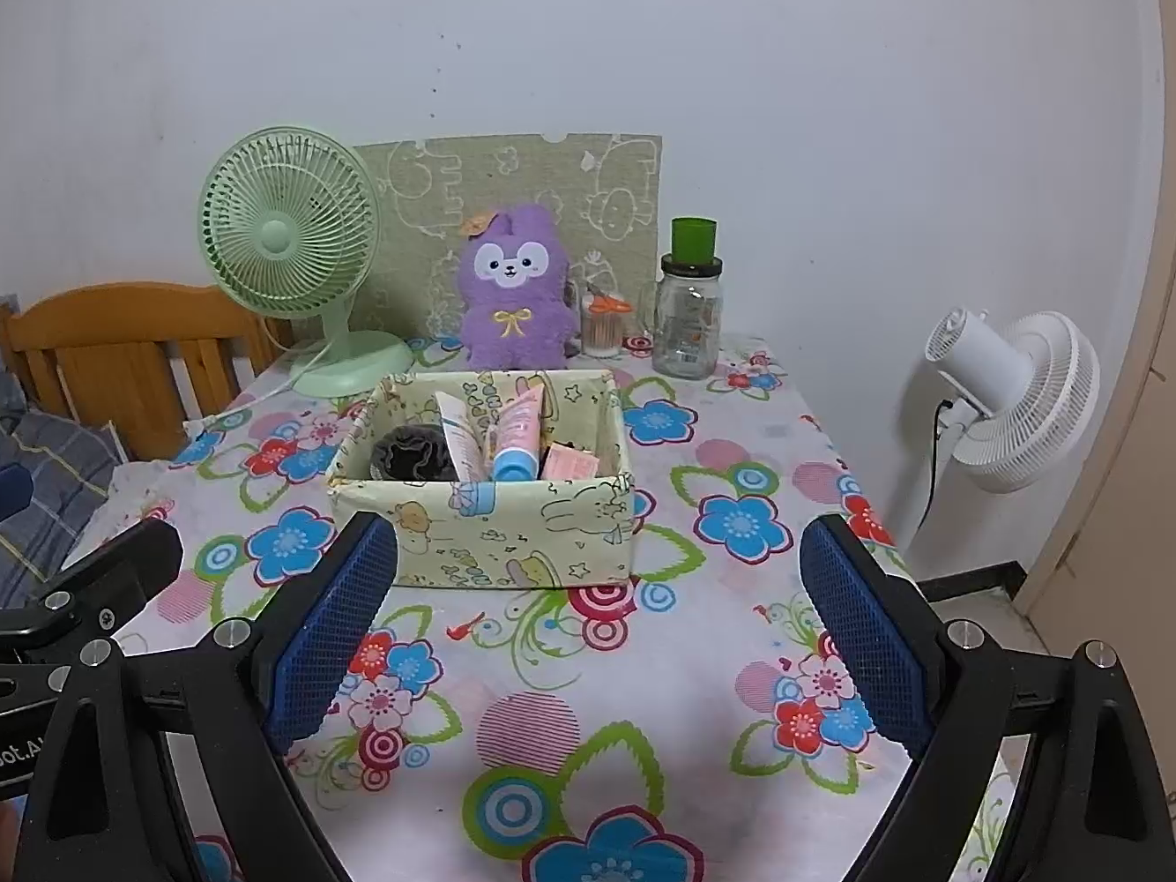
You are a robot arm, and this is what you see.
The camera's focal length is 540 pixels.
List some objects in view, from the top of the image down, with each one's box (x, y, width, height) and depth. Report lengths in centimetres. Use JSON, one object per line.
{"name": "green desk fan", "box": [199, 127, 214, 271], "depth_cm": 47.3}
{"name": "purple plush toy", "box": [458, 204, 118, 166], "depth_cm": 63.9}
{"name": "clear glass jar", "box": [652, 254, 70, 125], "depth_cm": 63.5}
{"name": "white fan", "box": [925, 308, 174, 185], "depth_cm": 58.4}
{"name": "pink tube", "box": [491, 385, 52, 97], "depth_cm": 32.7}
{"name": "white tube", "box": [435, 392, 52, 90], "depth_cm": 36.7}
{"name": "black hair scrunchie", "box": [369, 424, 88, 58], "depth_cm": 35.7}
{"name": "pink small box", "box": [540, 444, 59, 38], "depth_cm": 41.5}

